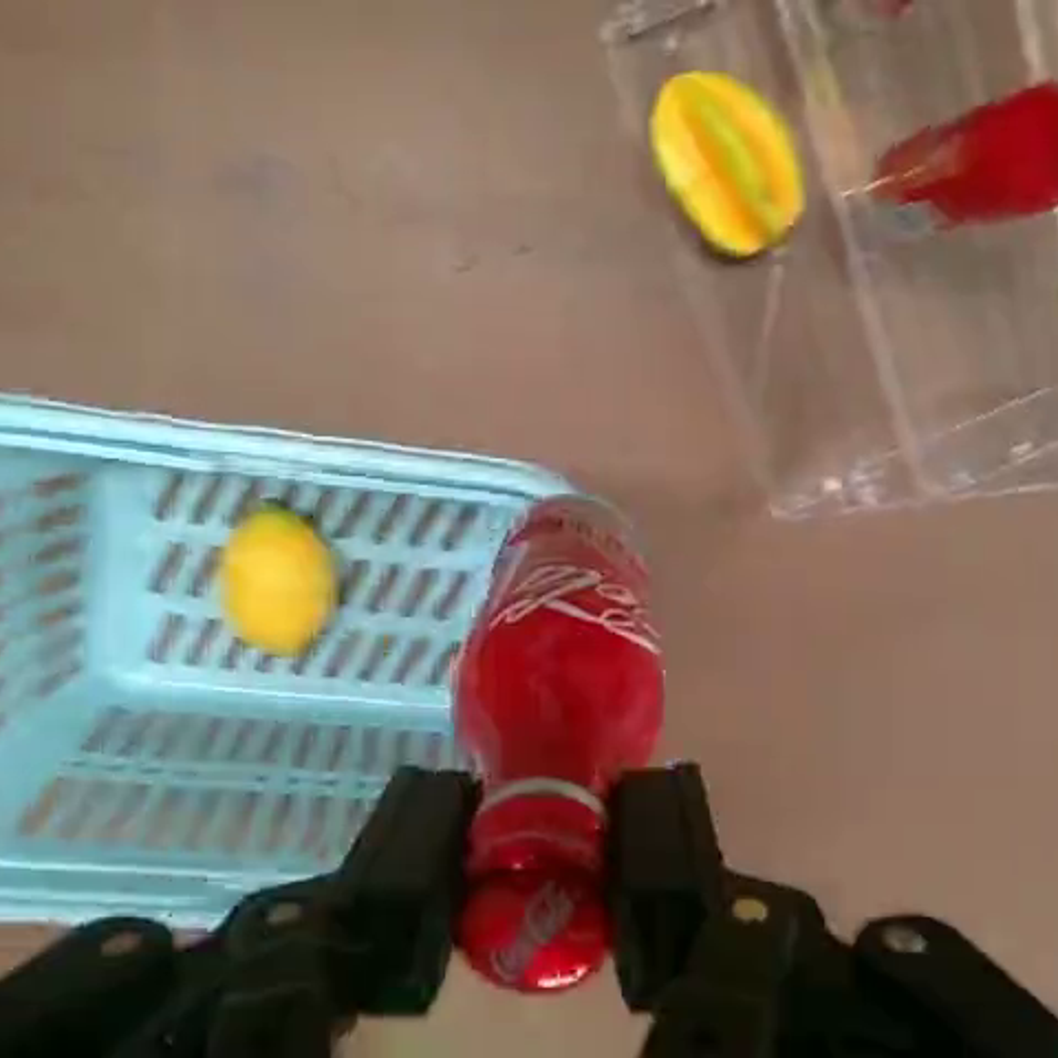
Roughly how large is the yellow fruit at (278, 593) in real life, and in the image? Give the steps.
True size ≈ 8.5 cm
Edges: (278, 508), (278, 653)
Size in the image = 653 - 508 = 145 px
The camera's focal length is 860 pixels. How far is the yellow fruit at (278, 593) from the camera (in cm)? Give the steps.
Depth = focal length * true size / size in the image = 860 * 8.5 / 145 = 50.4 cm
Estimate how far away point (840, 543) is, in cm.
58.5
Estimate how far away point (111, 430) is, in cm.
33.9
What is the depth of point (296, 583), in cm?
48.6
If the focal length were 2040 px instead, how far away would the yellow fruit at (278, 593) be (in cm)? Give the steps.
Depth = focal length * true size / size in the image = 2040 * 8.5 / 145 = 119.6 cm
